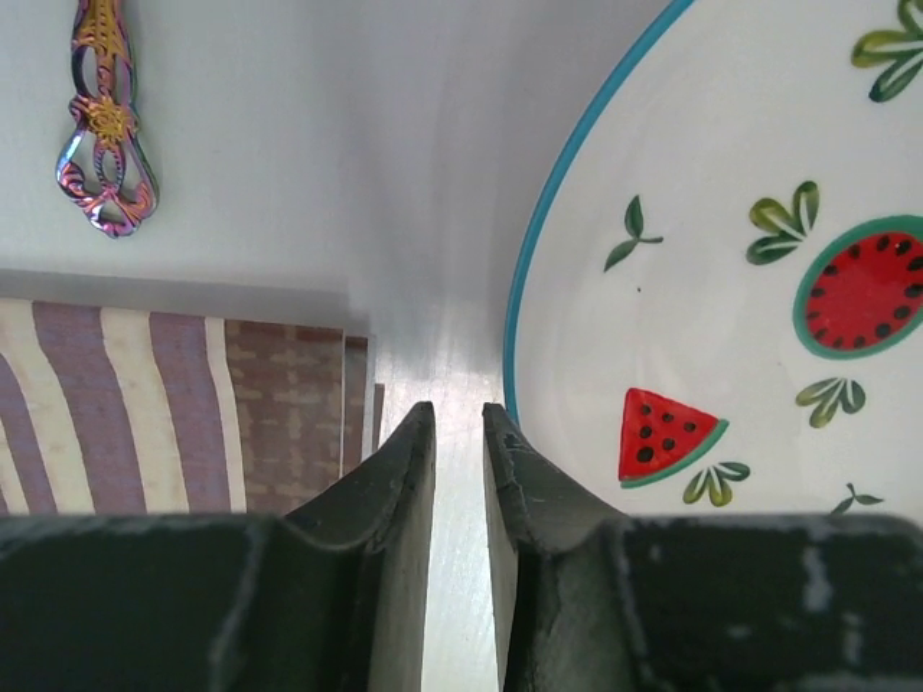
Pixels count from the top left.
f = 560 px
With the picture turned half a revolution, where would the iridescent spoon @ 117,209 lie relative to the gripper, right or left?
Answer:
right
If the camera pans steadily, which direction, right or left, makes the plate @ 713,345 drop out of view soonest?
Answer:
left
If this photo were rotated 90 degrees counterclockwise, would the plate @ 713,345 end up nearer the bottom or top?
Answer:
top
